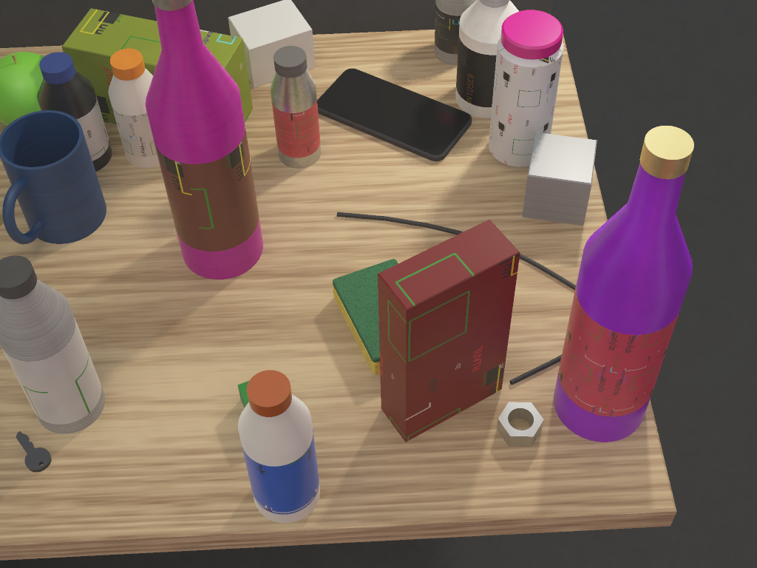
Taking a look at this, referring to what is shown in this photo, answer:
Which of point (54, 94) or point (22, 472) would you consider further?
point (54, 94)

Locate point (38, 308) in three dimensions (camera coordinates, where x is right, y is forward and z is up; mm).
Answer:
(-248, 789, -18)

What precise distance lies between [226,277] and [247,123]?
0.205 metres

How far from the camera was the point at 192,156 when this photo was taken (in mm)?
869

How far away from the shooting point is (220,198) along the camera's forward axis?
0.912 m

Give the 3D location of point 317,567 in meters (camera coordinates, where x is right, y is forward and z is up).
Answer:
(-0.099, 1.759, -0.460)

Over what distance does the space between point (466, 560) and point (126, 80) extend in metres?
1.059

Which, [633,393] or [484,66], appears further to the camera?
[484,66]

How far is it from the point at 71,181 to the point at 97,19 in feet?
0.668

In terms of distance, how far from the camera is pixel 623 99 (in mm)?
2435

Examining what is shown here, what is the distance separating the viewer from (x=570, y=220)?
1022 millimetres

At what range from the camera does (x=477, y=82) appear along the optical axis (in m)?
1.086

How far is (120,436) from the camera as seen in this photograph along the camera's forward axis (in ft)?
2.928

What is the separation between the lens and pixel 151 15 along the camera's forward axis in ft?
4.247

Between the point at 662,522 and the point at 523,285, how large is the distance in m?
0.244

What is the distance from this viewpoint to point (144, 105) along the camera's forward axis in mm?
1023
